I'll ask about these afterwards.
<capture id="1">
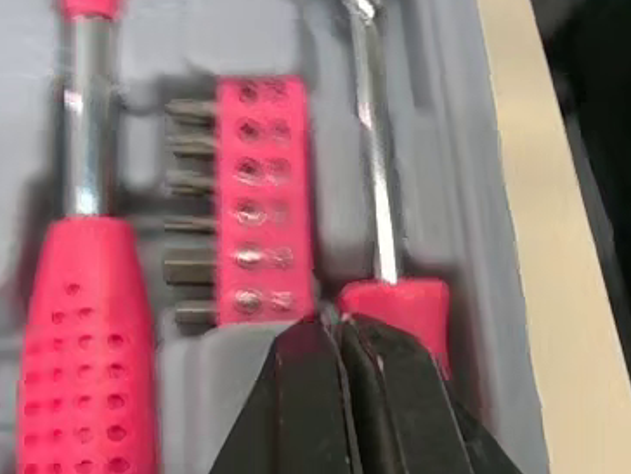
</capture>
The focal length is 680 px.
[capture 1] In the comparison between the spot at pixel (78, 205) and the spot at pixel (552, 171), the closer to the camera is the spot at pixel (78, 205).
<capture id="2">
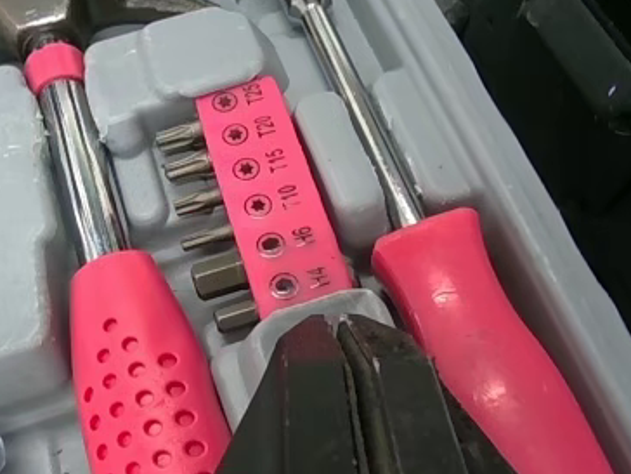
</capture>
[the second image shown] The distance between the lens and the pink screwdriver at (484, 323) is 0.10 meters.
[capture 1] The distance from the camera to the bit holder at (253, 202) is 0.12 meters.
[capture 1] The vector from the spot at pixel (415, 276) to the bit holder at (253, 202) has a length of 0.03 meters.
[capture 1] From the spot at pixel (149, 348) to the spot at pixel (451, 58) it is 0.08 meters.
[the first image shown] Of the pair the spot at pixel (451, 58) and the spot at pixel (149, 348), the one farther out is the spot at pixel (451, 58).
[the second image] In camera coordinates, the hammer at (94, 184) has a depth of 0.12 meters.
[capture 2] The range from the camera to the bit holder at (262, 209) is 0.11 meters.
